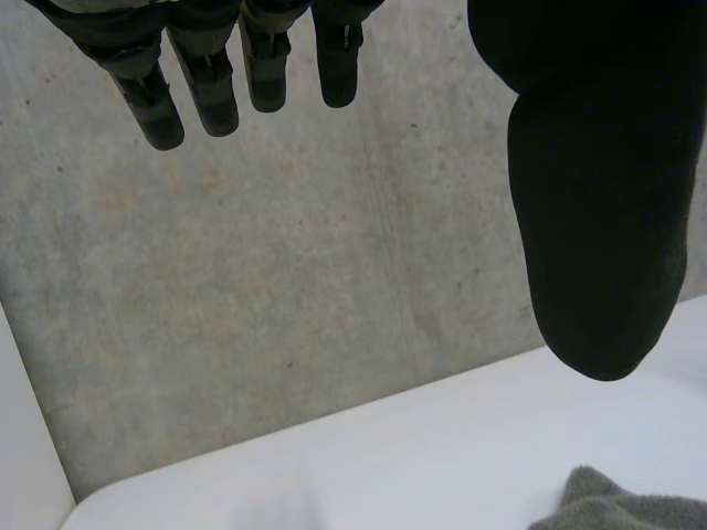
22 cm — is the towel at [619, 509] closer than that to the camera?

No

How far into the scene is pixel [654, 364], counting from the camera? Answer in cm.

65.0

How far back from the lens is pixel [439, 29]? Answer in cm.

67.8

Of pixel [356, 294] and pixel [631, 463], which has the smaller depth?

pixel [631, 463]

